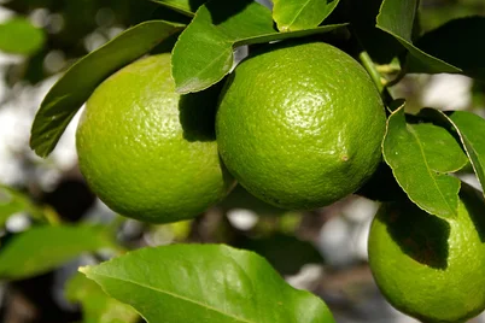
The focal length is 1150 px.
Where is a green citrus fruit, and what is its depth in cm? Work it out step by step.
Position in the image: (151, 145)
Edges: (114, 74), (188, 217)
Apparent span = sqrt((188 - 114)^2 + (217 - 74)^2) = 161 px
Physical span: about 6.1 cm
Depth = focal length * physical span / apparent span = 1150 * 6.1 / 161 = 43.6 cm
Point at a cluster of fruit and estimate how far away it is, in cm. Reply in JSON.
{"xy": [286, 164], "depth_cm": 39.4}
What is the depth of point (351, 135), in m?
0.39
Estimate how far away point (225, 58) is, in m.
0.39
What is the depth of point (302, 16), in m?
0.40
